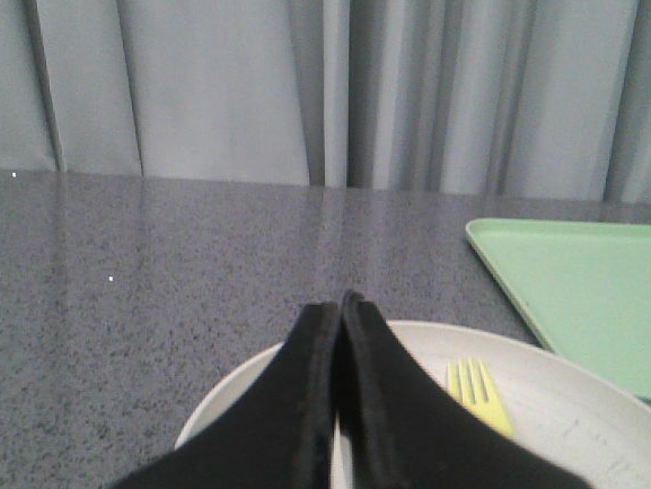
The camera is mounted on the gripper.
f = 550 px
[request] How far away does point (80, 244) sit from the point where this was shot? Round it.
[reply] about 45 centimeters
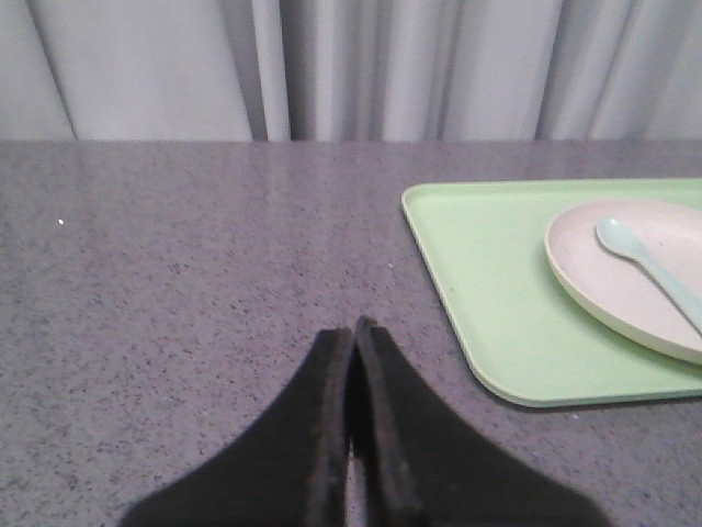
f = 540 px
[request] How far away does point (642, 244) sit from the point where this was shot? Round it.
[reply] about 46 centimeters
